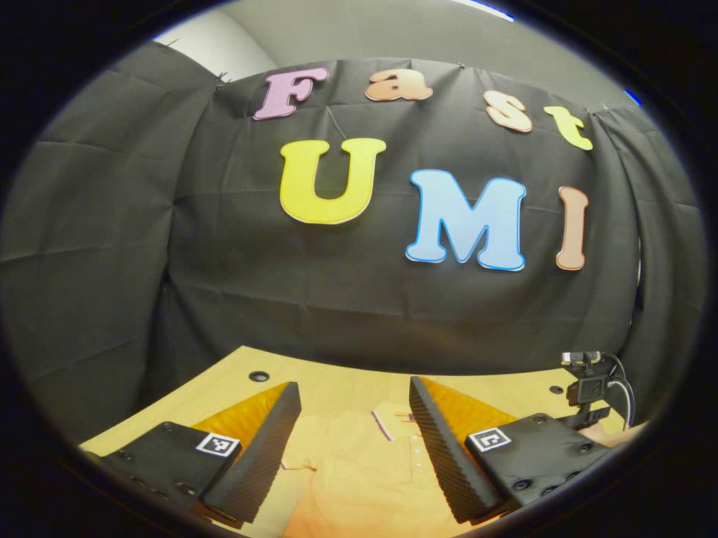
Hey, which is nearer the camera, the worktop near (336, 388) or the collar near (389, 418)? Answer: The collar is closer to the camera.
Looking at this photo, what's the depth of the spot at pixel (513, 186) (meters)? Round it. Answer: I'd estimate 0.63 meters.
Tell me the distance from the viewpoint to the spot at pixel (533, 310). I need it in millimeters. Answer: Roughly 626 millimeters from the viewpoint.
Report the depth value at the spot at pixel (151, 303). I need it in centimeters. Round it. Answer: It's roughly 70 centimeters from the lens.
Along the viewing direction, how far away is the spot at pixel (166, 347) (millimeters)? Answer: Its depth is about 759 millimeters.
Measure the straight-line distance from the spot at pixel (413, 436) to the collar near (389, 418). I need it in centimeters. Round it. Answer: The distance is about 8 centimeters.
